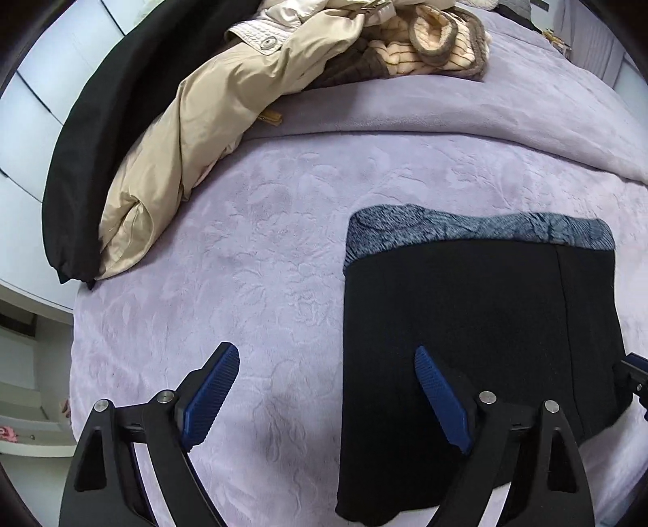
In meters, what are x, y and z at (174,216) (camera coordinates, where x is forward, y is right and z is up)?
(0.267, -0.186, 0.070)

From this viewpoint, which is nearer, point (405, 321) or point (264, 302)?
point (405, 321)

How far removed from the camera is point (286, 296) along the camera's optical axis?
0.698ft

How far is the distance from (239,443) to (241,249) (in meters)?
0.18

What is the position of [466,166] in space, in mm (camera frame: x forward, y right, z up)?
(218, 151, 112)

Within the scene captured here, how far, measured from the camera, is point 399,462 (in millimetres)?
102

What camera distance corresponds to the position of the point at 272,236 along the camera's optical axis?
230 millimetres

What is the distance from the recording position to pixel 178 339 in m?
0.22

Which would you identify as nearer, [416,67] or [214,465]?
[214,465]

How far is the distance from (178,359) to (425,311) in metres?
0.23

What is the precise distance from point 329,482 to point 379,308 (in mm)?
156

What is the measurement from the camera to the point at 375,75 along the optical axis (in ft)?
0.88

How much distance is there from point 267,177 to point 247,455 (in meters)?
0.28

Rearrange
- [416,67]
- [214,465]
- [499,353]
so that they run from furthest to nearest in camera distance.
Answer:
[416,67] → [214,465] → [499,353]

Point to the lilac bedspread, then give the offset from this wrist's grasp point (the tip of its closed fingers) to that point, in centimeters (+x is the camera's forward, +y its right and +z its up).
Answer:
(243, 264), offset (9.9, -7.6, 4.3)

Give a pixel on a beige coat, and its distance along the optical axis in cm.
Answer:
[195, 134], 20.7 cm

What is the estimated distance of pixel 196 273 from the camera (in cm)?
23.9

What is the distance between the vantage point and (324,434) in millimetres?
173

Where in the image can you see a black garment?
(101, 122)

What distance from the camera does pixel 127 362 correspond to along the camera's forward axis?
0.22m
